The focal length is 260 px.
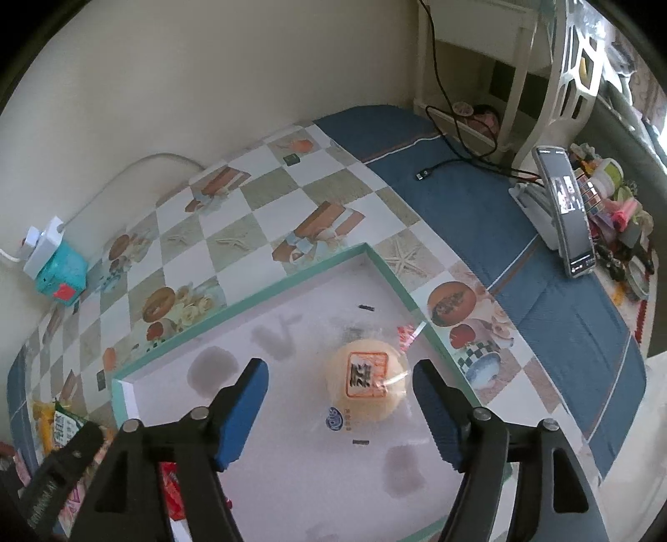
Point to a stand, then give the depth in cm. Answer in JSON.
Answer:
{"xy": [540, 214], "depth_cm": 25.0}

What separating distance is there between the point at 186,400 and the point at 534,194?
475mm

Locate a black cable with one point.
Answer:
(459, 159)

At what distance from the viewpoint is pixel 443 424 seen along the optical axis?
73 millimetres

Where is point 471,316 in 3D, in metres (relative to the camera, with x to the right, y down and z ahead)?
(0.121, 0.021, 0.211)

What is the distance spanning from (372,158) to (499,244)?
0.655 ft

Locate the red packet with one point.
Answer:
(171, 492)

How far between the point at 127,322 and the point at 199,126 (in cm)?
29.5

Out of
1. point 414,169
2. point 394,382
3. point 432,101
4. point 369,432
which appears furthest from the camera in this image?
point 432,101

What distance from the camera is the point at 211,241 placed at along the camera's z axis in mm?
272

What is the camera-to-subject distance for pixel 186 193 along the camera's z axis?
31.6 centimetres

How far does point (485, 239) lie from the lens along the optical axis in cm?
24.7

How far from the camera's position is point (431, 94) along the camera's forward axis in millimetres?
383

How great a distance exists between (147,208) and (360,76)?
0.44 m

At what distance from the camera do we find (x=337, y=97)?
367mm

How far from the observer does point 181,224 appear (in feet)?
0.96

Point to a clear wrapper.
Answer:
[367, 386]

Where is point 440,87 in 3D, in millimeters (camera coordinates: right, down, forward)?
(209, -424, 368)

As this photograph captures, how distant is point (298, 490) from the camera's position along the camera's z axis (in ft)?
0.51

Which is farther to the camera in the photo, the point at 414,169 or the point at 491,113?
the point at 491,113
